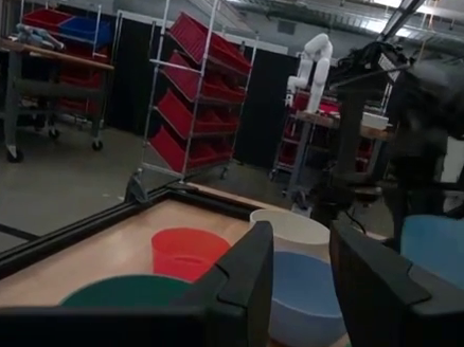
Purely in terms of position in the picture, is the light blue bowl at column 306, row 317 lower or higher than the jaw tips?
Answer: lower
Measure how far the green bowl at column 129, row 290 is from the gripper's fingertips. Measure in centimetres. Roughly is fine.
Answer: 29 cm
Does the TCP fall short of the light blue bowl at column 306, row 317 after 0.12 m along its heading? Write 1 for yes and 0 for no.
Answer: 1
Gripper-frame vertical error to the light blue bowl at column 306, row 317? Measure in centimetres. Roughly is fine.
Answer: down 21 cm
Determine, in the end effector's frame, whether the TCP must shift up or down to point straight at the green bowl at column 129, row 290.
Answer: down
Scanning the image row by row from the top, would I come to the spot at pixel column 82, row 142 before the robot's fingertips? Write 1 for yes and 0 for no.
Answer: 1
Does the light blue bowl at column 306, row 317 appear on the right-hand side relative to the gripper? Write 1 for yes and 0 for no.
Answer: 1
